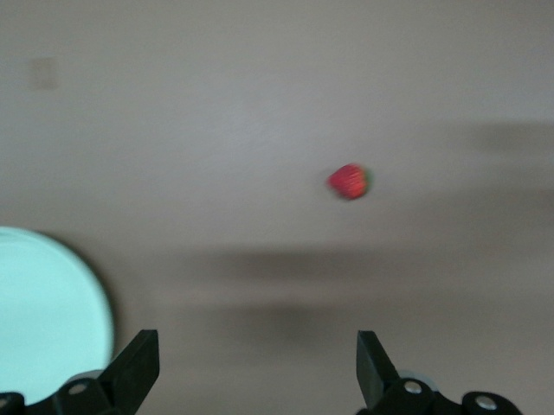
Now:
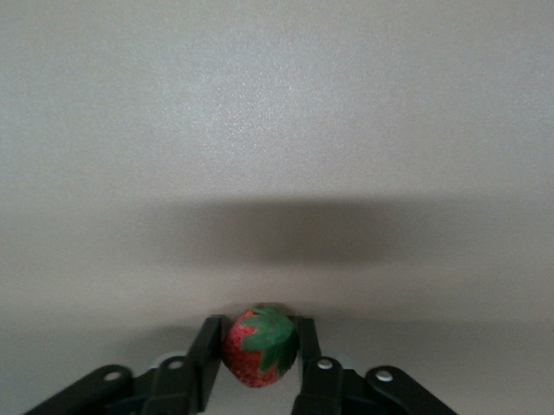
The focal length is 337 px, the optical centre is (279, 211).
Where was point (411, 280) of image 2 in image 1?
[424, 268]
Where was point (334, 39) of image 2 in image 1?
[395, 163]
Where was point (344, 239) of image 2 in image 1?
[396, 248]
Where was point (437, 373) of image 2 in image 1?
[435, 312]
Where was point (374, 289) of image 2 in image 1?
[408, 271]
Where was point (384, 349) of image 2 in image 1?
[411, 300]
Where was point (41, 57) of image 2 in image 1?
[269, 162]
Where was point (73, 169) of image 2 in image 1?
[276, 211]
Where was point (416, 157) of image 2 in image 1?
[427, 213]
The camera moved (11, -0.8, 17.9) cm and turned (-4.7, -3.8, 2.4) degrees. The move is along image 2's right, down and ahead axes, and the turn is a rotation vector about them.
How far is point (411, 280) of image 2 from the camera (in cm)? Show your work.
Same point in image 1: (424, 268)
Lens distortion: small
Corrected for the turn = (424, 268) rotated by (4.7, 3.8, -2.4) degrees = (451, 235)
Disparity in y = 235 − 280 = -45 px
Pixels from centre = 235 − 211 = 24 px
Depth = (focal length × move down − pixels from centre × move ahead) ÷ disparity = (337 × (-0.8) − 24 × 17.9) ÷ (-45) = (-269.6 − 429.6) ÷ (-45) = -699.2 ÷ (-45) = 15.5 cm
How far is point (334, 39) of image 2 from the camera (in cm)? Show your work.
Same point in image 1: (395, 163)
Lens distortion: small
Corrected for the turn = (395, 163) rotated by (4.7, 3.8, -2.4) degrees = (420, 127)
Disparity in y = 127 − 39 = 88 px
Pixels from centre = 127 − 211 = -84 px
Depth = (focal length × move down − pixels from centre × move ahead) ÷ disparity = (337 × (-0.8) − (-84) × 17.9) ÷ 88 = (-269.6 − (-1503.6)) ÷ 88 = 1234 ÷ 88 = 14.0 cm
